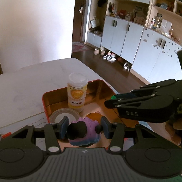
> What's the depth to the yellow-labelled canister at (77, 92) (centimetres)? Tell me briefly.
Roughly 22.9 centimetres from the viewpoint.
> the depth at the red tin box at (46, 101) (centimetres)? Tell me briefly.
Maybe 26.0 centimetres.
> How far from the camera would you say point (72, 15) is (centimetres)? Answer in a sentence.
The camera is 93.8 centimetres from point (72, 15).
> How far away from the viewer does point (155, 165) sit (centimetres)? Tell me briefly.
Roughly 3.7 centimetres from the viewpoint.
> Looking at this photo, what's the depth of point (24, 104) (centimetres)? Answer in a sentence.
That's 28.4 centimetres.
> Next, the distance between the red tin box at (46, 101) and the yellow-labelled canister at (77, 92). Answer in centimetres. Tell me briefly.
About 9.5 centimetres.
